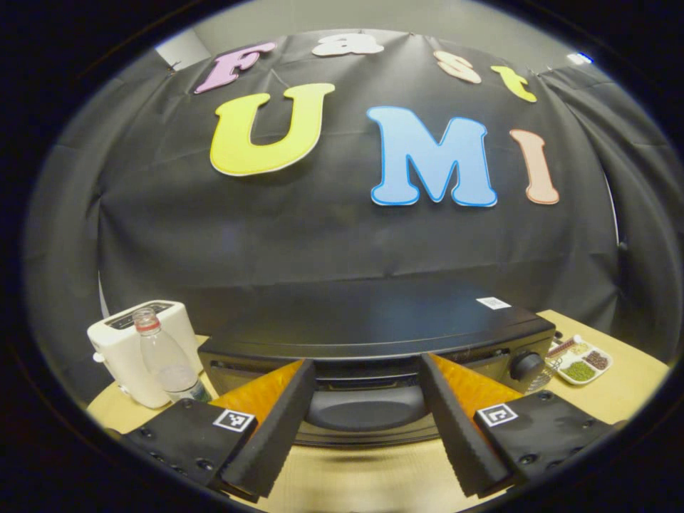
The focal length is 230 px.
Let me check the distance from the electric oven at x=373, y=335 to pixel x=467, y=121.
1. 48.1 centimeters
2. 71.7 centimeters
2.
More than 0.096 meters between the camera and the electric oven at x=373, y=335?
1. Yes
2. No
1.
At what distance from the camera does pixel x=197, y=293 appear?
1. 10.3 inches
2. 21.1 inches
2.
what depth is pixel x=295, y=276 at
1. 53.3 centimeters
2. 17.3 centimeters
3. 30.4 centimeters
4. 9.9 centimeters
1.
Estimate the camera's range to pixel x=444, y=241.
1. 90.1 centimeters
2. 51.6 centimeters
2.
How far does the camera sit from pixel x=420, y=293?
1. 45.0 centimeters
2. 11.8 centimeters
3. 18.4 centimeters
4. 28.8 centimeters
4.
